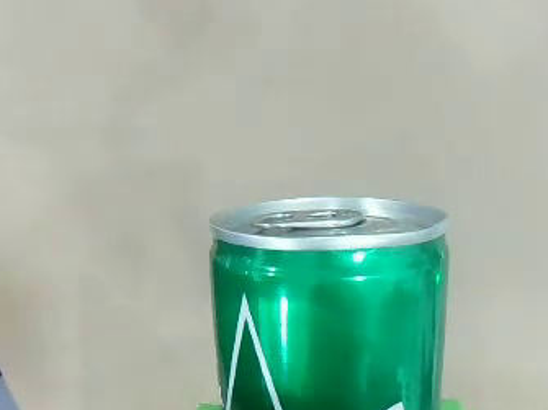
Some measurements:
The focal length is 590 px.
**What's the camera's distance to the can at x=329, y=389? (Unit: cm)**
About 10.6 cm from the camera.

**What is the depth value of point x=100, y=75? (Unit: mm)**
Somewhere near 425 mm.

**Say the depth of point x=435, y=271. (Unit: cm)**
Estimated at 11.2 cm.

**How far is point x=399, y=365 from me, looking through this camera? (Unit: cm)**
Its depth is about 10.8 cm.

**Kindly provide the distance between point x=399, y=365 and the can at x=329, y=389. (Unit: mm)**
It's about 14 mm.

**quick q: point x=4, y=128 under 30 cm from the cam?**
no

